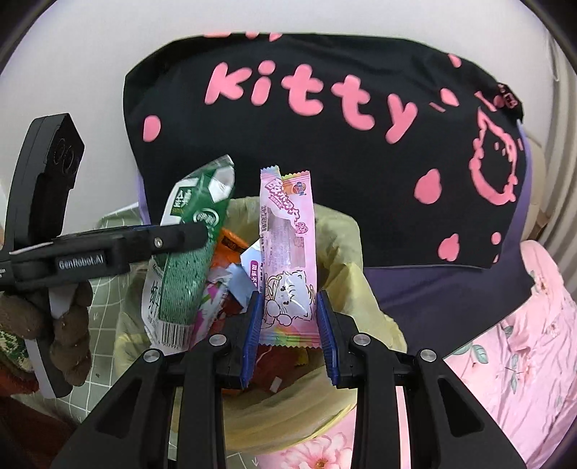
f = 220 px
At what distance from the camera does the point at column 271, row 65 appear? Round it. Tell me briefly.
About 21 centimetres.
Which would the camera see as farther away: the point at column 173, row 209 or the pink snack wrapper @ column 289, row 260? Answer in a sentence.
The point at column 173, row 209 is the farther one.
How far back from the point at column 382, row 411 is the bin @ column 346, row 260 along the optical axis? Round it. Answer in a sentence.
My estimate is 12 centimetres.
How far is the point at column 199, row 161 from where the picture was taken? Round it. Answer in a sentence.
I'd estimate 24 centimetres.
